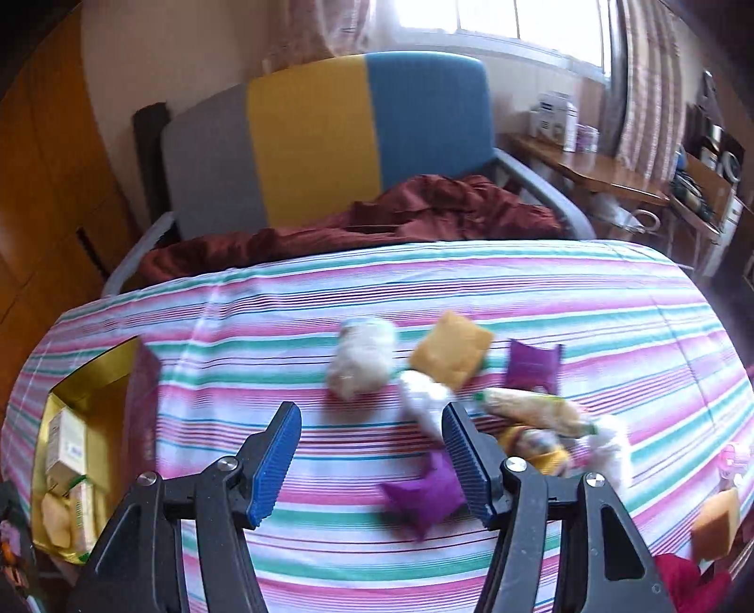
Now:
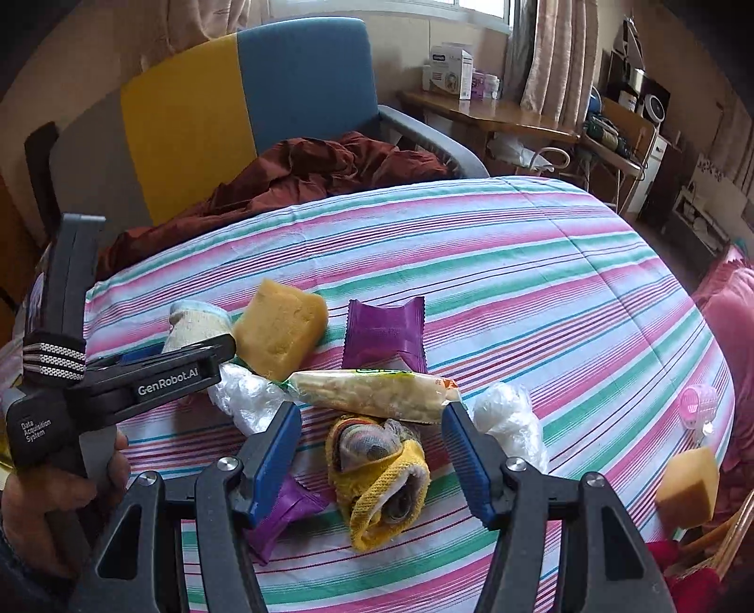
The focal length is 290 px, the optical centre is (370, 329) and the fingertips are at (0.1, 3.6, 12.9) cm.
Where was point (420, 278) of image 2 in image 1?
[551, 328]
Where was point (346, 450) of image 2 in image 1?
[523, 446]
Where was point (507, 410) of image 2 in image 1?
[613, 434]
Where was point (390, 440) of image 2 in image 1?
[553, 442]
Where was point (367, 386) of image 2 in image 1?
[535, 404]
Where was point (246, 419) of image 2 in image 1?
[435, 419]
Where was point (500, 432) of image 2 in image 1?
[606, 449]
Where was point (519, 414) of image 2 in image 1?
[618, 439]
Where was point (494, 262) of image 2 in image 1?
[603, 322]
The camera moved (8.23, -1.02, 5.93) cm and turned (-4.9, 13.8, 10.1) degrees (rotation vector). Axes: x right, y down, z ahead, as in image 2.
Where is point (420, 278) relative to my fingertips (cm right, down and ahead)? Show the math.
Same point in image 1: (551, 328)
Lens distortion: too large to triangulate
Estimated depth ≈ 26.3 cm
Right of the camera ≈ 4.6 cm
Down from the camera ≈ -4.8 cm
From the fingertips = (right, down, depth) − fingertips = (4.6, -4.8, 26.3) − (0.1, 3.6, 12.9) = (4.5, -8.4, 13.4) cm
Between the fingers? no
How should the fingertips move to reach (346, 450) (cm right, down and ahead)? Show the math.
Same point in image 1: (523, 446)
Lens distortion: too large to triangulate
Estimated depth ≈ 12.9 cm
Right of the camera ≈ -1.1 cm
Down from the camera ≈ 5.7 cm
From the fingertips = (right, down, depth) − fingertips = (-1.1, 5.7, 12.9) − (0.1, 3.6, 12.9) = (-1.2, 2.1, 0.0) cm
Between the fingers? no
